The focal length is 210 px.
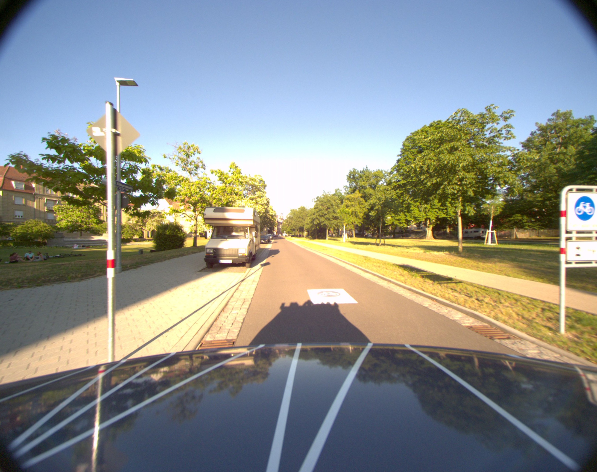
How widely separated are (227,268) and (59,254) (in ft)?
94.4

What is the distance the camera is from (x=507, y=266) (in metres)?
9.51

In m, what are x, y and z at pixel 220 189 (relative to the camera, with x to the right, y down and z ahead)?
(-7.04, -4.38, 18.74)

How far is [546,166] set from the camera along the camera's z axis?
31.2 m

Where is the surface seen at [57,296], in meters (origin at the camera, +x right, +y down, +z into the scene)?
(-6.05, 1.47, 5.25)

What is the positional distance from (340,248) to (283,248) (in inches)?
268

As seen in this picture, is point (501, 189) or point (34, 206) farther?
point (34, 206)

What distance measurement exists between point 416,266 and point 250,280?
8577mm

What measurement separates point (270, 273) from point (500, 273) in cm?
902

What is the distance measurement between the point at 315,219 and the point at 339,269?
2683 centimetres

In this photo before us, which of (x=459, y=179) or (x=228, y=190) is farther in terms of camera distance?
(x=228, y=190)

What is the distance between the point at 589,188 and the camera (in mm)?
19957

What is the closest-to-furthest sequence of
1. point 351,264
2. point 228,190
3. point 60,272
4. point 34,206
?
point 60,272
point 351,264
point 228,190
point 34,206

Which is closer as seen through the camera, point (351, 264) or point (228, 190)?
point (351, 264)

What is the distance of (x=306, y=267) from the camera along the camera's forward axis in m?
11.7

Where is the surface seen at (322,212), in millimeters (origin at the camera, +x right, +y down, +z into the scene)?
(4049, -4722, 38036)

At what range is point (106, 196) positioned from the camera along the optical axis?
30.2 ft

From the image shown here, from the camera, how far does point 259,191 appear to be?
45696 millimetres

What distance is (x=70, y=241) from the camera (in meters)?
47.4

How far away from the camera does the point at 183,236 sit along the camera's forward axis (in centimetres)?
2081

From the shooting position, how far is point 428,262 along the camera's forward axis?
11555 millimetres

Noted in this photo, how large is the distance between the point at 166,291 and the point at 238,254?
10.7 feet

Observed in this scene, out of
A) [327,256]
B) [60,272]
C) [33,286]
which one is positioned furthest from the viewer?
[327,256]
